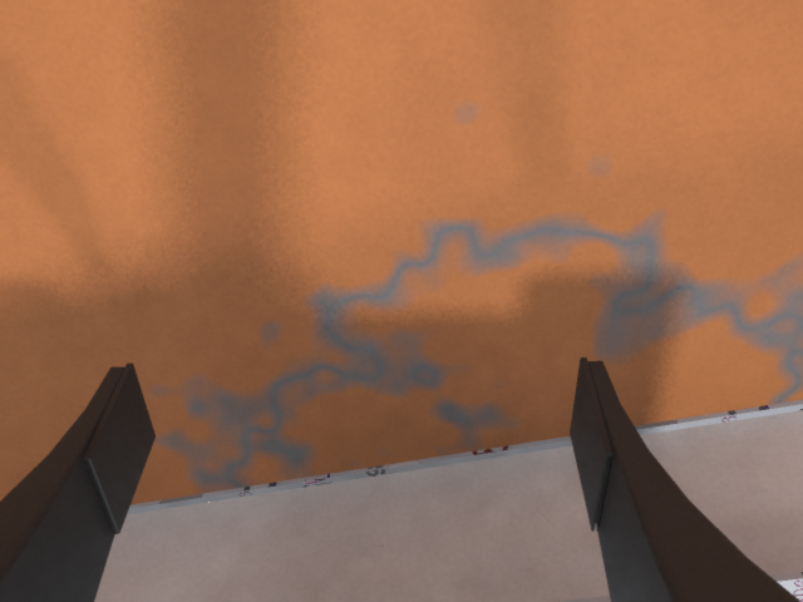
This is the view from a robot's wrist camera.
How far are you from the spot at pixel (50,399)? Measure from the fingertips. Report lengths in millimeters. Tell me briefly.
About 60 mm straight-line.
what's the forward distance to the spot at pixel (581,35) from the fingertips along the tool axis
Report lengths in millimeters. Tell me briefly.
About 14 mm along the axis.
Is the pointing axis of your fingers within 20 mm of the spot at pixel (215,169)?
no
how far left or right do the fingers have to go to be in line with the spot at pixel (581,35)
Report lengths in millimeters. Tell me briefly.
Just about 29 mm to the right.
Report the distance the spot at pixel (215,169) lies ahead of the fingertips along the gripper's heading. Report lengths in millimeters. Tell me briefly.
14 mm in the pointing direction.
